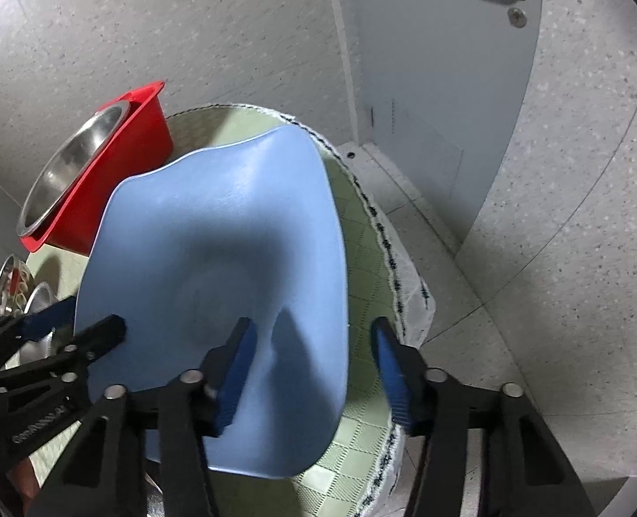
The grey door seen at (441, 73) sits 66.7 cm from the camera.
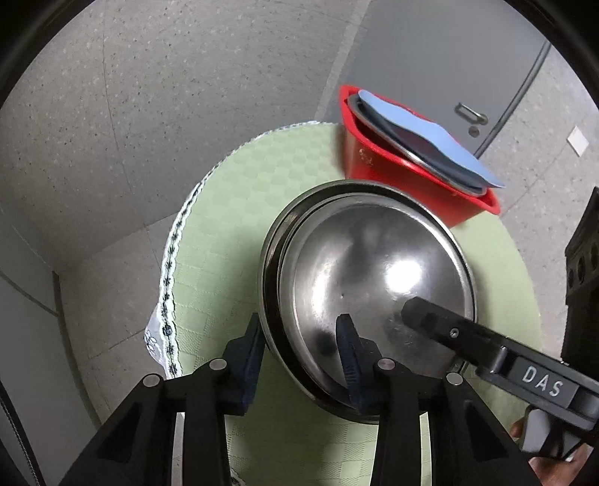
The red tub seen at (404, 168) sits 21.3 cm from the camera.
